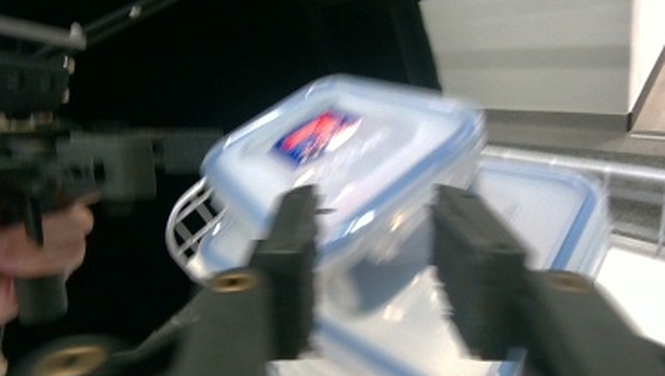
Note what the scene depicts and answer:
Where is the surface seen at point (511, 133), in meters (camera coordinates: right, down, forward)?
(0.817, -0.248, 1.782)

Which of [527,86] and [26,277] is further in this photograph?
[527,86]

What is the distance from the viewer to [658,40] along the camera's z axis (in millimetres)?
1620

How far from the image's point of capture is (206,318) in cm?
6.5

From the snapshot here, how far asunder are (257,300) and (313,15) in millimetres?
1499

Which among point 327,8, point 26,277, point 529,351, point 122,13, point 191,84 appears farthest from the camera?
point 327,8

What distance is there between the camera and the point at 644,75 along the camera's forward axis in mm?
1543

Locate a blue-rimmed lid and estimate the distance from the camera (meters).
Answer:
[358, 151], 0.166 meters

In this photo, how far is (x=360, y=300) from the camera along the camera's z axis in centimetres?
16.0

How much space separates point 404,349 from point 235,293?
0.290 ft

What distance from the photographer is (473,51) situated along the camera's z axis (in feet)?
5.916

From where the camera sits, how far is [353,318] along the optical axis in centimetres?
15.7

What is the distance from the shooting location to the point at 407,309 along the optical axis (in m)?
0.150

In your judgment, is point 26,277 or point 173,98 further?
point 173,98

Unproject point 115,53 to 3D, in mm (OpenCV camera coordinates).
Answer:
(-551, -341, 1019)

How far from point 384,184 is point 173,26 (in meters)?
1.145

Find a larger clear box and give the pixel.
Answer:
[540,215]

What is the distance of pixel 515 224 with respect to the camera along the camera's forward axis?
165 millimetres

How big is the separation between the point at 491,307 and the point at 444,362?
0.212 ft
